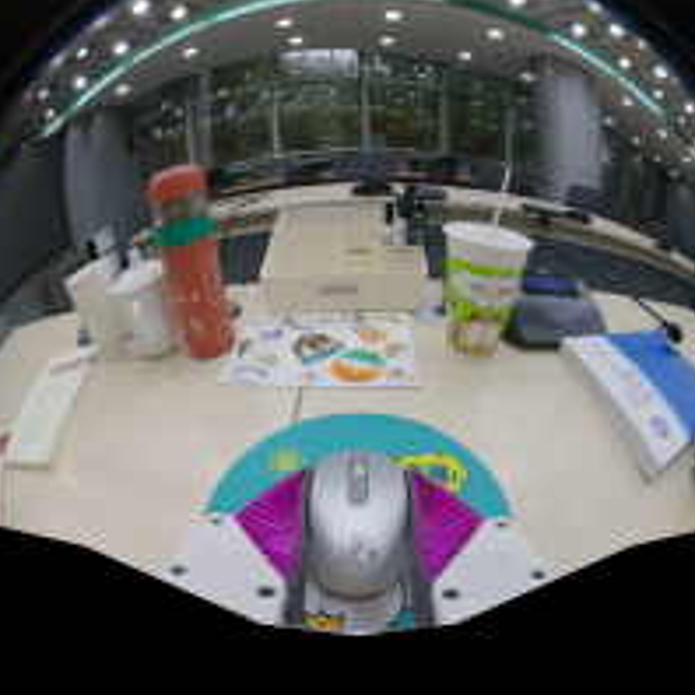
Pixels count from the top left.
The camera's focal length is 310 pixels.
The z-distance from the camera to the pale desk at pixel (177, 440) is 9.6 in.
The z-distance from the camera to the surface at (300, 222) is 18.0 in.
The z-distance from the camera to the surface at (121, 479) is 7.9 in.
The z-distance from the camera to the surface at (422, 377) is 11.9 in.
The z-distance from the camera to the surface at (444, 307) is 16.6 in.
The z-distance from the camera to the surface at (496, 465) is 8.3 in.
